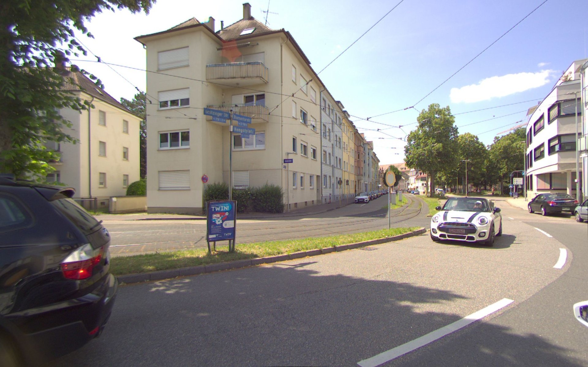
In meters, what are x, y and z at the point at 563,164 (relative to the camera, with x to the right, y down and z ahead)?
(24.24, -1.89, 27.40)

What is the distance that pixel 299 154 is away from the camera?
28.2 meters

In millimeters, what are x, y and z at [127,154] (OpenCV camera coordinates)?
(-19040, -3354, 34084)

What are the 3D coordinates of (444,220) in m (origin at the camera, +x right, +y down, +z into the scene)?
(4.65, 1.04, 9.46)

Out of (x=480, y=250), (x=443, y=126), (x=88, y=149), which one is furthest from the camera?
(x=443, y=126)

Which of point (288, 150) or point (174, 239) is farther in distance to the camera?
point (288, 150)

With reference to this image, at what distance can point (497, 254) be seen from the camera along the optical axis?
7.22 metres

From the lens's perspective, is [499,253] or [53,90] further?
[499,253]

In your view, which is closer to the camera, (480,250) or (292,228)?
(480,250)

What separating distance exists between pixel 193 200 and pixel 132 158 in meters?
17.4

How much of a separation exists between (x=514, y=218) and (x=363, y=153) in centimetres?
6429

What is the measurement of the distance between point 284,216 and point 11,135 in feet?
48.2

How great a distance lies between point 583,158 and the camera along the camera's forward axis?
22083 mm

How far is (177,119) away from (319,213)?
12.8 m

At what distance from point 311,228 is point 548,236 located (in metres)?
8.33

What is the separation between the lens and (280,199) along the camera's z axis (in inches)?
924

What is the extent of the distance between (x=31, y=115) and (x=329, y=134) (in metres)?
36.6

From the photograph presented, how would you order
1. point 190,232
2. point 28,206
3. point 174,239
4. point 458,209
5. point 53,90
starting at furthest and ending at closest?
point 190,232 → point 174,239 → point 458,209 → point 53,90 → point 28,206

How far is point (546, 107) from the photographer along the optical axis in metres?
30.1

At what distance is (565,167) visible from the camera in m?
27.8

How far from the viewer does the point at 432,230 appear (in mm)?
9658

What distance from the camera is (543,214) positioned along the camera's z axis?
18.7 meters

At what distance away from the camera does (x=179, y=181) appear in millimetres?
23055
